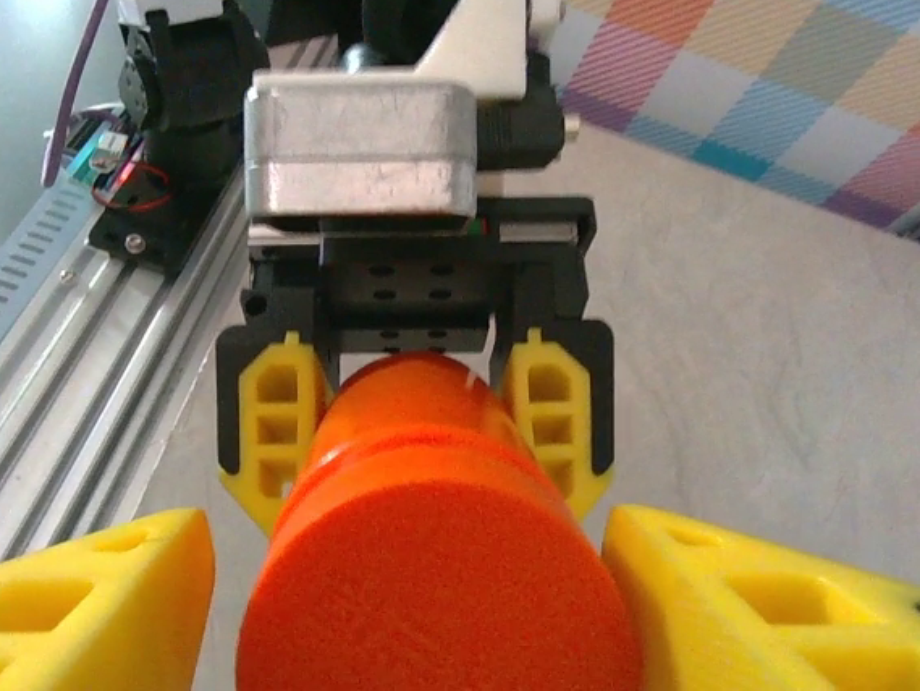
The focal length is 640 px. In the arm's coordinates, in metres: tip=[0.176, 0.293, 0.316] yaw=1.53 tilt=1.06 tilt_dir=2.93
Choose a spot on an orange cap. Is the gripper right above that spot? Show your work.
Orange cap: pixel (429, 565)
Spot straight below the gripper: (405, 544)
Offset right in the picture ~ -0.004 m
Offset up in the picture ~ -0.007 m
Picture right, in the arm's axes = (cos(yaw), sin(yaw)) = (cos(1.53), sin(1.53)) = (0.041, 0.999)
Picture up, in the arm's axes = (-sin(yaw), cos(yaw)) = (-0.999, 0.041)
Move = offset right * picture right + offset up * picture up = -0.004 * (0.041, 0.999) + (-0.007) * (-0.999, 0.041) = (0.007, -0.004) m
Target = tip + move = (0.176, 0.293) + (0.007, -0.004) = (0.183, 0.289) m
Distance to move = sqrt(0.007**2 + (-0.004)**2) = 0.008 m
Lined up (within 0.02 m)? 0.008 < 0.02, so yes
